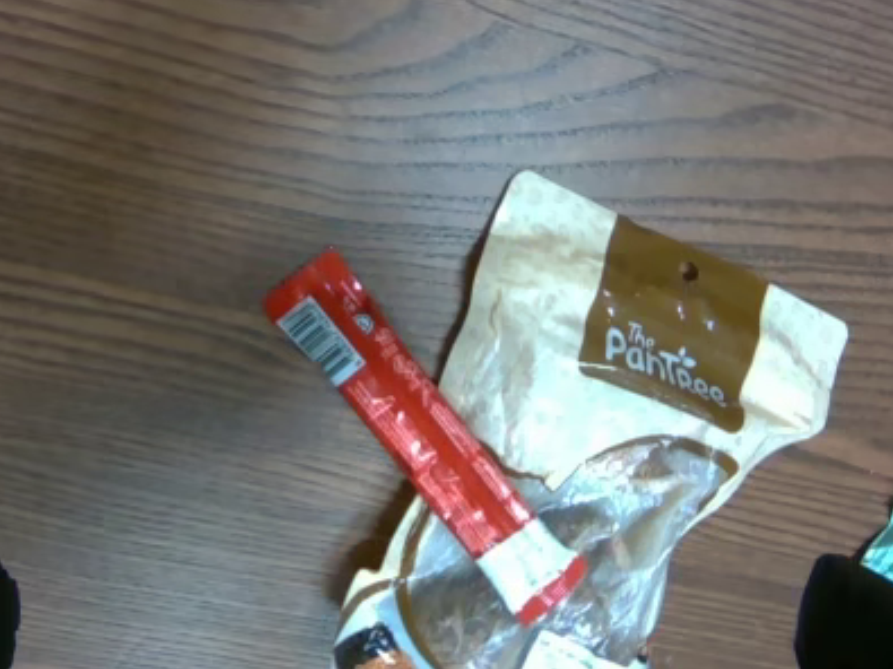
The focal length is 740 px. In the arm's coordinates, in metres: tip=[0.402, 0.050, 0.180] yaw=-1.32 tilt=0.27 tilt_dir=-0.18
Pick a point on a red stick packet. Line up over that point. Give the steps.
Red stick packet: at (319, 308)
Spot straight below the gripper: (338, 326)
Error right in the image: about -0.007 m
Error up in the image: about 0.007 m
Image right, in the arm's axes = (cos(yaw), sin(yaw)) = (cos(-1.32), sin(-1.32)) = (0.248, -0.969)
Image up, in the arm's axes = (-sin(yaw), cos(yaw)) = (0.969, 0.248)
Move = error right * image right + error up * image up = -0.007 * (0.248, -0.969) + 0.007 * (0.969, 0.248) = (0.005, 0.009) m
Goal = tip + move = (0.402, 0.050) + (0.005, 0.009) = (0.407, 0.059) m
Length of the move = sqrt(0.005^2 + 0.009^2) = 0.010 m
Lined up before moving (within 0.02 m)? 0.010 < 0.02, so yes
